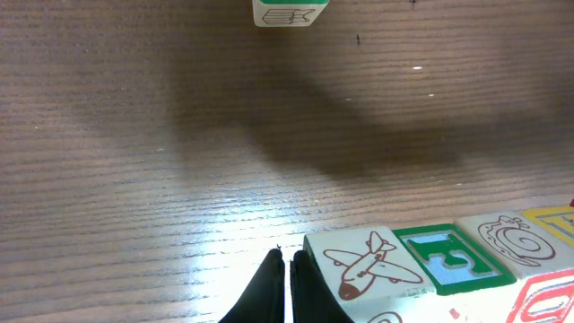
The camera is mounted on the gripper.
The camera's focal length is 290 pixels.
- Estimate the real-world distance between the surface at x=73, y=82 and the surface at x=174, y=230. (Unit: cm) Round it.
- 8 cm
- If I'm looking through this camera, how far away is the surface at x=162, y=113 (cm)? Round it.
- 14 cm
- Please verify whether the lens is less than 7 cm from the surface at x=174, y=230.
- no
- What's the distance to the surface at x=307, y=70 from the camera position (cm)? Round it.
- 15 cm
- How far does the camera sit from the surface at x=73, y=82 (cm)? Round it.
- 13 cm
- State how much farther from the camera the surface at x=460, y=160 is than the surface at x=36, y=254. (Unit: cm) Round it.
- 4 cm
